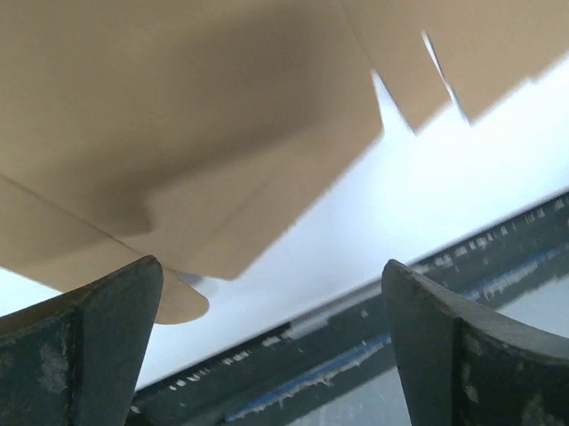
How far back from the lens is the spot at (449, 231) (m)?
0.265
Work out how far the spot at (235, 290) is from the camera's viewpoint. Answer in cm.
21.1
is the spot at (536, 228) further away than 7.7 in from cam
yes
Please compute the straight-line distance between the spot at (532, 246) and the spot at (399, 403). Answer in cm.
20.3
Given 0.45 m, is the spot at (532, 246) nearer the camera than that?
yes
